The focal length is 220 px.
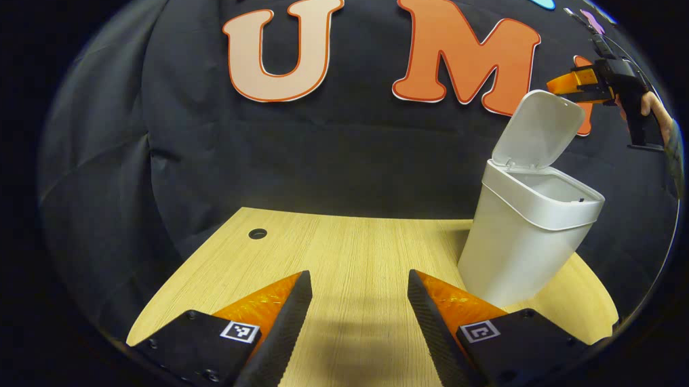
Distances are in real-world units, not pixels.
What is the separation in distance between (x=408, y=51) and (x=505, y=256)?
0.489 metres

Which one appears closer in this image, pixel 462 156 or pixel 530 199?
pixel 530 199

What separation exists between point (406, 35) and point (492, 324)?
527mm

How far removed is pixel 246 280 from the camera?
400 millimetres

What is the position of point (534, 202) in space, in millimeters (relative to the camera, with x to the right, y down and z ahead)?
(257, 18, 213)

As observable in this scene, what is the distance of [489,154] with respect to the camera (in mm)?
455

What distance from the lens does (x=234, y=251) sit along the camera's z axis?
1.578 feet

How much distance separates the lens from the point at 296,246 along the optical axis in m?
0.514

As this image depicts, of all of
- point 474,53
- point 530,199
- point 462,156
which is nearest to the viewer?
point 530,199

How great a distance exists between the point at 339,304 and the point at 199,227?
584mm

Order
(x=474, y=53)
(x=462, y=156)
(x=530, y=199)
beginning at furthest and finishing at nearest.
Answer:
(x=462, y=156), (x=474, y=53), (x=530, y=199)

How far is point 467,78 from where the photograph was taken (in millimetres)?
361

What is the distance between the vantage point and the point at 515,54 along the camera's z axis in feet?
0.935

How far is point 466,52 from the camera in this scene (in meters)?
0.321

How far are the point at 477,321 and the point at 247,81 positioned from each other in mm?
622

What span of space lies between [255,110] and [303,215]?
1.199 ft

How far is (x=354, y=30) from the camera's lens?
0.343m

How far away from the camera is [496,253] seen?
0.963ft

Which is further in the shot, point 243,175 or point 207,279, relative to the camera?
point 243,175

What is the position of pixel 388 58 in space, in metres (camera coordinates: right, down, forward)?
(0.090, -0.326, 0.373)

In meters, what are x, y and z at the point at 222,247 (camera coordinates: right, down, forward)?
(-0.322, 0.162, 0.493)

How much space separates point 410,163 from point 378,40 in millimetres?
341

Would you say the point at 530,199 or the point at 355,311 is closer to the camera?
the point at 530,199
